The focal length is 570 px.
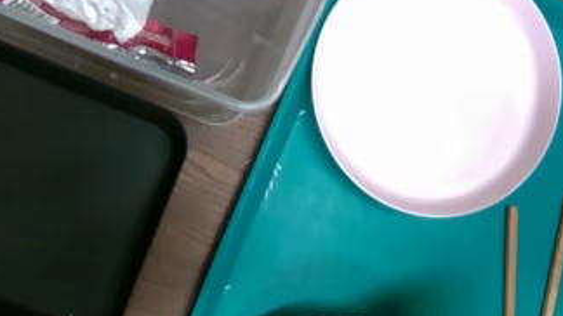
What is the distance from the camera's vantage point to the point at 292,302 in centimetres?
40.1

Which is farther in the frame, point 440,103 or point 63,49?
point 440,103

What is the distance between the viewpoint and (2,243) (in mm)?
368

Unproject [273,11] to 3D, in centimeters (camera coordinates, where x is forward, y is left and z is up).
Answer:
(40.5, 0.6, 10.2)

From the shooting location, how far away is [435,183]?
1.376 ft

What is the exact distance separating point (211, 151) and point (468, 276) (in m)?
0.214

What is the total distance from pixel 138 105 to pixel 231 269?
0.431ft

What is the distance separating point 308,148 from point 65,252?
183mm

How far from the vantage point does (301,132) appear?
40.7cm

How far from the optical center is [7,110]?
372mm

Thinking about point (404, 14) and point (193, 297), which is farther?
point (404, 14)

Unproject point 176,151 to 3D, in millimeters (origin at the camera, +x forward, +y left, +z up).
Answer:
(390, 73, 4)

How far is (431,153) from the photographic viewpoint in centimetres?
42.0

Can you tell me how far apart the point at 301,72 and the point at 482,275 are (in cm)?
20.5

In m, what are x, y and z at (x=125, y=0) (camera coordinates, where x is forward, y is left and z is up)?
(0.346, 0.094, 0.094)

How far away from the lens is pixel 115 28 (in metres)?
0.345

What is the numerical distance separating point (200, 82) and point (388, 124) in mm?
137

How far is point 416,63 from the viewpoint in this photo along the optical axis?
42.1 cm

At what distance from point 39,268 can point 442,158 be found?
29.5 centimetres

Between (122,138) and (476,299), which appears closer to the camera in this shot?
(122,138)

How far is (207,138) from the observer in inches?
15.70
